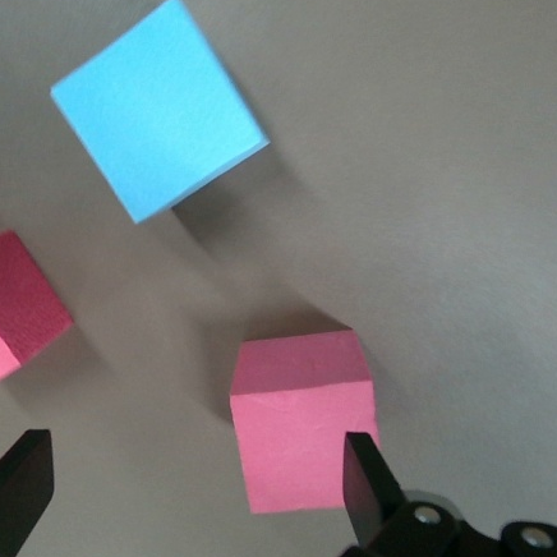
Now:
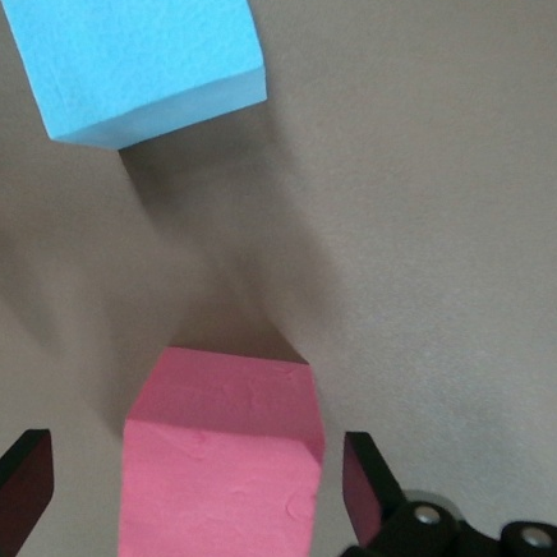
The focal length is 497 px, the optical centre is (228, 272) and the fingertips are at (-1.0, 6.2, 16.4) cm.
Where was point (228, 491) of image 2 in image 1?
[313, 429]
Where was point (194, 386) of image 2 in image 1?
[270, 364]
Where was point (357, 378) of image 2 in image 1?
[392, 331]
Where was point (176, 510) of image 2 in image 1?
[280, 451]
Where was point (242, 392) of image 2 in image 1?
[305, 360]
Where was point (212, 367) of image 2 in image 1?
[280, 348]
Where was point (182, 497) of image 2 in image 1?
[281, 441]
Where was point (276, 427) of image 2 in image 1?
[335, 377]
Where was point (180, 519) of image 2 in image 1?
[284, 457]
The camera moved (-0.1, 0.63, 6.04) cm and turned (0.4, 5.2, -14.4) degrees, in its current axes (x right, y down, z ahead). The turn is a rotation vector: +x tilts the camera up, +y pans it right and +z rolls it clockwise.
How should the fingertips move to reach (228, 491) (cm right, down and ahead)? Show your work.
Same point in image 1: (313, 429)
Lens distortion: small
With the camera's turn undone = (313, 429) rotated by (-0.4, -5.2, 14.4) degrees = (226, 442)
Shift in y = 442 - 491 = -49 px
Pixels from centre = 442 - 272 = 170 px
Depth = (focal length * move down - pixels from centre * move ahead) / shift = (497 * 0.63 - 170 * 6.04) / (-49) = (313.11 - 1026.8) / (-49) = -713.69 / (-49) = 14.6 cm
Right of the camera = (x - centre x) * depth / focal length = (228 - 228) * 14.6 / 497 = 0.0 cm
Down from the camera = (y - centre y) * depth / focal length = (491 - 272) * 14.6 / 497 = 6.4 cm
Offset = (right, down, depth) - fingertips = (0.0, 6.4, 14.6) - (-1.0, 6.2, 16.4) = (1.0, 0.2, -1.8) cm
Between the fingers? yes
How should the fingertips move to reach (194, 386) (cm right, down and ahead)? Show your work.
Same point in image 1: (270, 364)
Lens distortion: small
With the camera's turn undone = (270, 364) rotated by (-0.4, -5.2, 14.4) degrees = (201, 369)
Shift in y = 369 - 386 = -17 px
Pixels from centre = 369 - 272 = 97 px
Depth = (focal length * move down - pixels from centre * move ahead) / shift = (497 * 0.63 - 97 * 6.04) / (-17) = (313.11 - 585.88) / (-17) = -272.77 / (-17) = 16.0 cm
Right of the camera = (x - centre x) * depth / focal length = (194 - 228) * 16.0 / 497 = -1.1 cm
Down from the camera = (y - centre y) * depth / focal length = (386 - 272) * 16.0 / 497 = 3.7 cm
Offset = (right, down, depth) - fingertips = (-1.1, 3.7, 16.0) - (-1.0, 6.2, 16.4) = (-0.1, -2.5, -0.4) cm
Between the fingers? no
